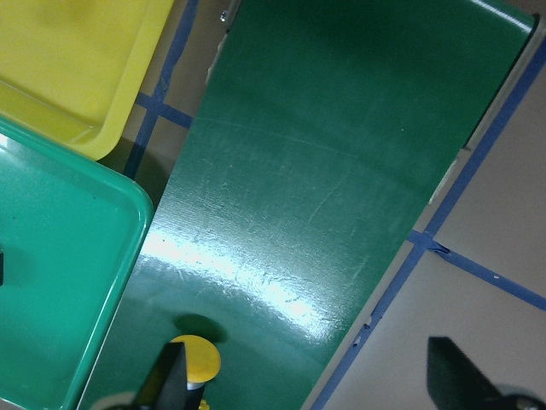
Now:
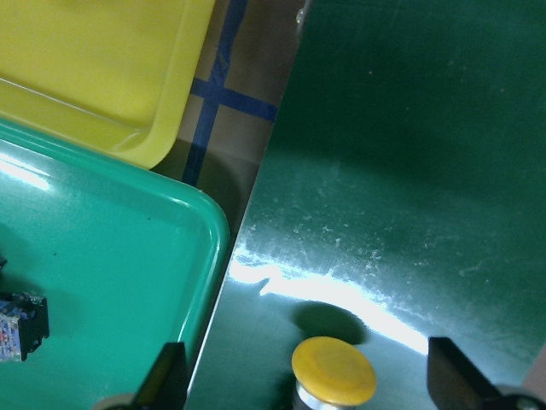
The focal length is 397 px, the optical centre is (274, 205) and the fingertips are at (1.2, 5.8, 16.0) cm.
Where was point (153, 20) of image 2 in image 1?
[112, 42]
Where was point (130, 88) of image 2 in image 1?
[90, 93]
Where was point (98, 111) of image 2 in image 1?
[63, 109]
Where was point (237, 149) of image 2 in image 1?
[169, 151]
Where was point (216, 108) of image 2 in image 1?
[156, 117]
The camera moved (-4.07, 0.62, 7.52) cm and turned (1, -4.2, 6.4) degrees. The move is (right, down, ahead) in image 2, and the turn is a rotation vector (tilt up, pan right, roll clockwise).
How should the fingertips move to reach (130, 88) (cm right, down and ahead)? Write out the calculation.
In image 1: (90, 93)
Lens distortion: small
With the camera's turn undone = (90, 93) rotated by (-1, 4.2, -6.4) degrees = (114, 123)
Shift in y = 123 - 88 = 35 px
Pixels from centre = 123 - 205 = -82 px
Depth = (focal length × move down - pixels from centre × move ahead) / shift = (397 × 0.62 - (-82) × 7.52) / 35 = (246.14 - (-616.64)) / 35 = 862.78 / 35 = 24.7 cm
Right of the camera = (x - centre x) × depth / focal length = (130 - 274) × 24.7 / 397 = -9.0 cm
Down from the camera = (y - centre y) × depth / focal length = (88 - 205) × 24.7 / 397 = -7.3 cm
Offset = (right, down, depth) - fingertips = (-9.0, -7.3, 24.7) - (1.2, 5.8, 16.0) = (-10.2, -13.1, 8.7) cm
Between the fingers? no
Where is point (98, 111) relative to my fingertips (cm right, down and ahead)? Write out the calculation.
In image 1: (63, 109)
Lens distortion: small
With the camera's turn undone = (63, 109) rotated by (-1, 4.2, -6.4) degrees = (91, 141)
Shift in y = 141 - 111 = 30 px
Pixels from centre = 141 - 205 = -64 px
Depth = (focal length × move down - pixels from centre × move ahead) / shift = (397 × 0.62 - (-64) × 7.52) / 30 = (246.14 - (-481.28)) / 30 = 727.42 / 30 = 24.2 cm
Right of the camera = (x - centre x) × depth / focal length = (98 - 274) × 24.2 / 397 = -10.7 cm
Down from the camera = (y - centre y) × depth / focal length = (111 - 205) × 24.2 / 397 = -5.7 cm
Offset = (right, down, depth) - fingertips = (-10.7, -5.7, 24.2) - (1.2, 5.8, 16.0) = (-11.9, -11.5, 8.2) cm
Between the fingers? no
